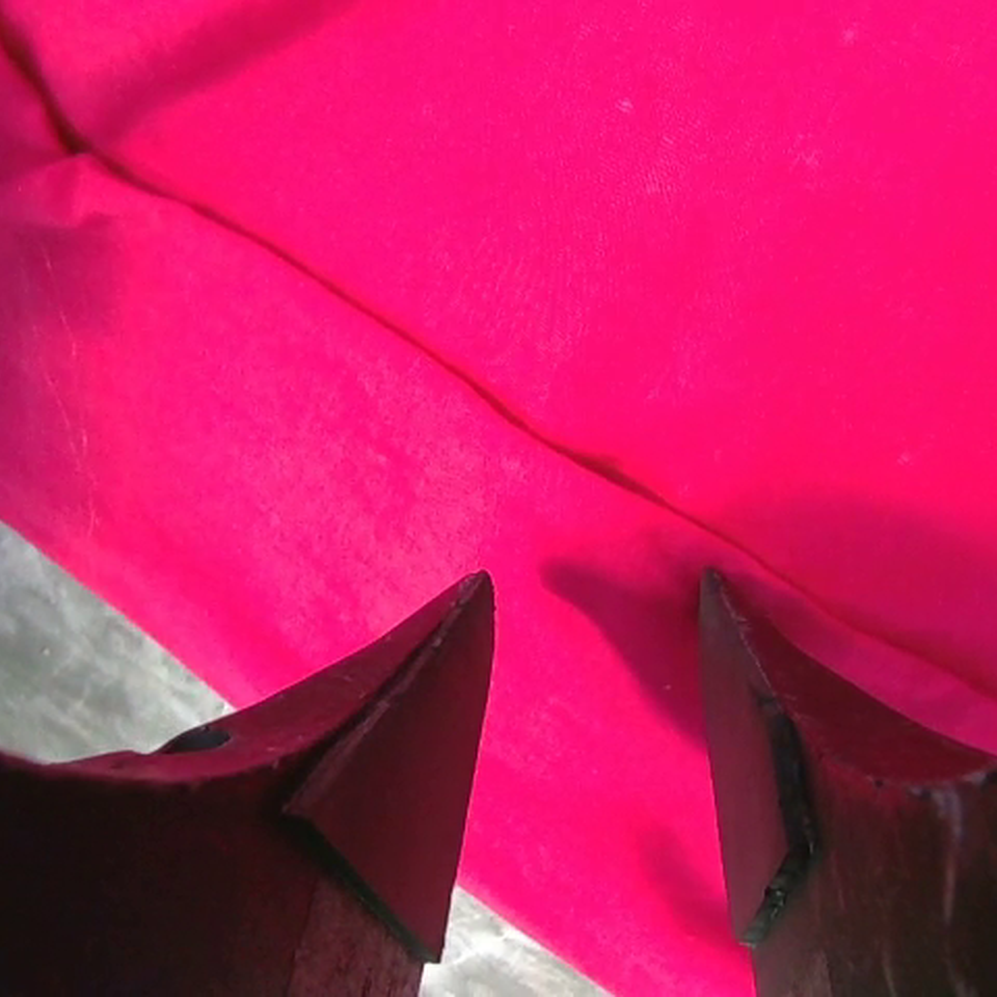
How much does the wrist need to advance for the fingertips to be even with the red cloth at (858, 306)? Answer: About 16 mm
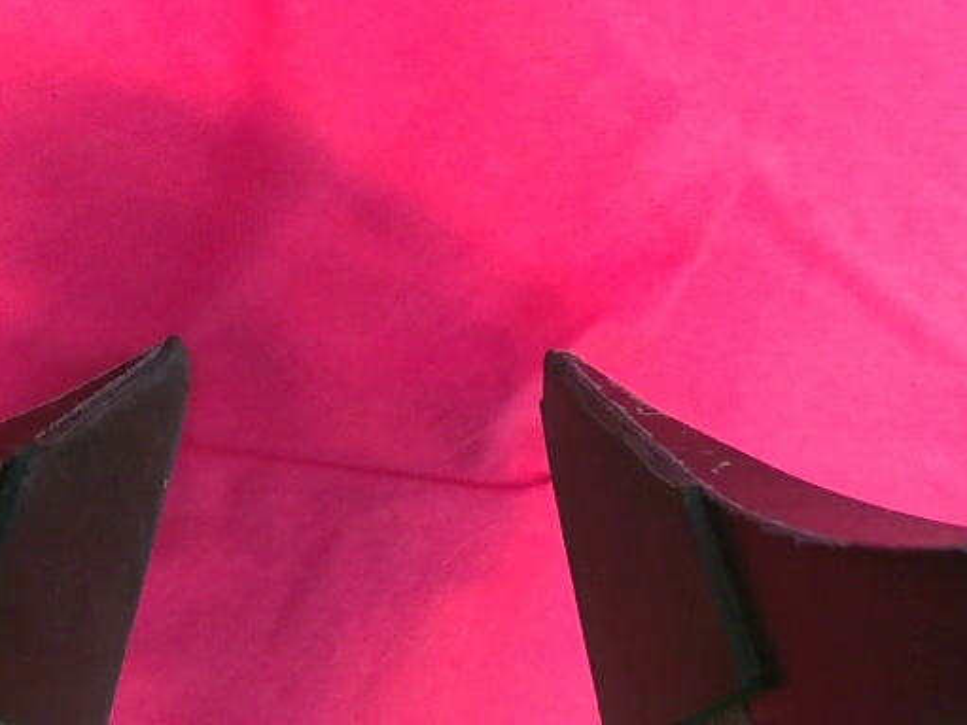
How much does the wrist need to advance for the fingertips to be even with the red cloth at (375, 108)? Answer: About 47 mm
